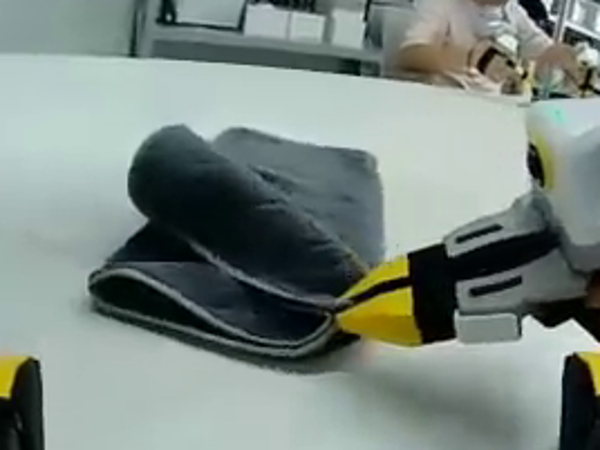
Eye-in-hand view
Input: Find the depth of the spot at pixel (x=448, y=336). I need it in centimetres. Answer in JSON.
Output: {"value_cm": 24.6}
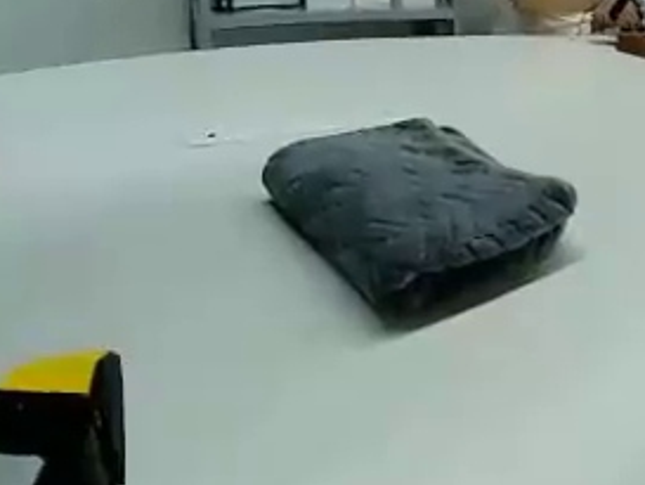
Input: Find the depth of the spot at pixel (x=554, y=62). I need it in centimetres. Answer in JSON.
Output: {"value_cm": 97.0}
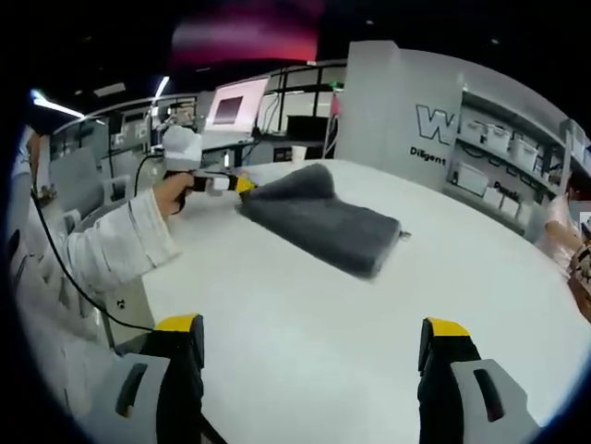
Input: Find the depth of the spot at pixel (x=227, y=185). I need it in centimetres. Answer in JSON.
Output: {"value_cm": 34.8}
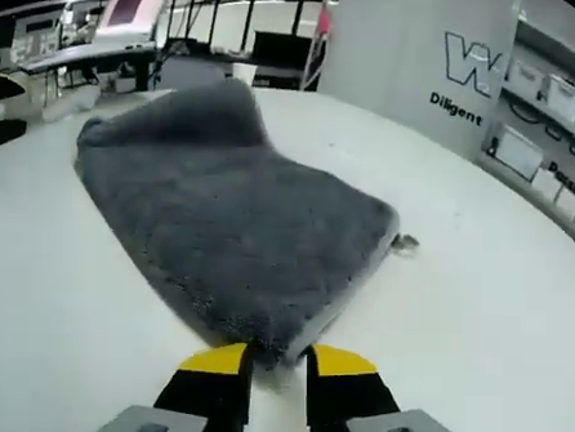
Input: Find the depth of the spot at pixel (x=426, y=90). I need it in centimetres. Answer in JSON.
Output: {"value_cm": 205.4}
